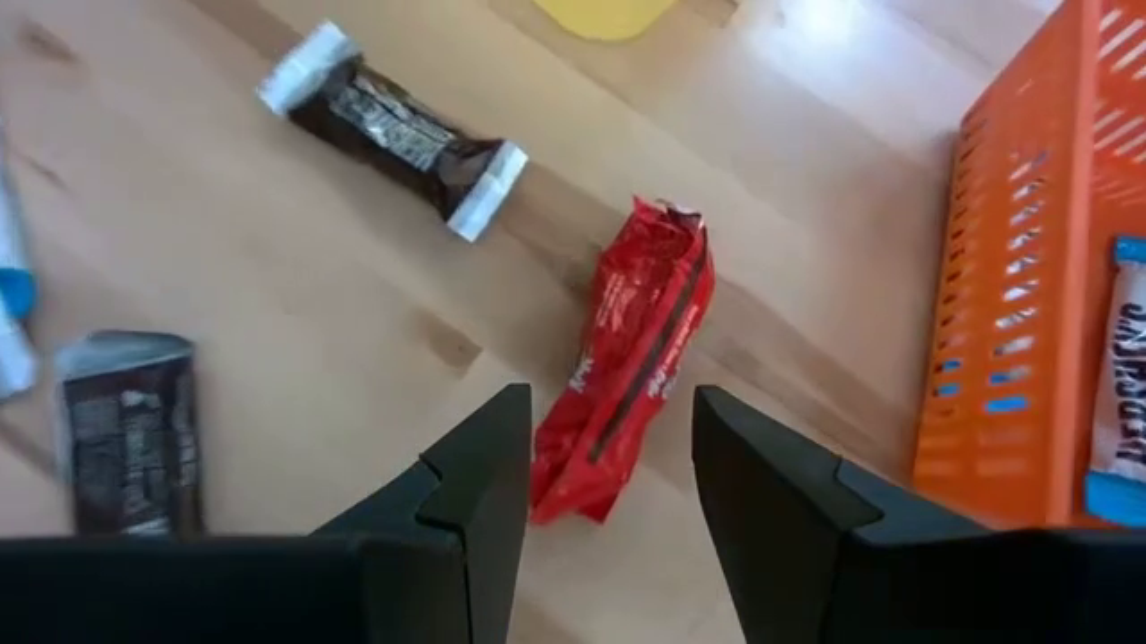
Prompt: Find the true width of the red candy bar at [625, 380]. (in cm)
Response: 2 centimetres

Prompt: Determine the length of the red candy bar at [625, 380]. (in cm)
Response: 8 centimetres

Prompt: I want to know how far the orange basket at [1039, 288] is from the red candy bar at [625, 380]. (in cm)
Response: 9 centimetres

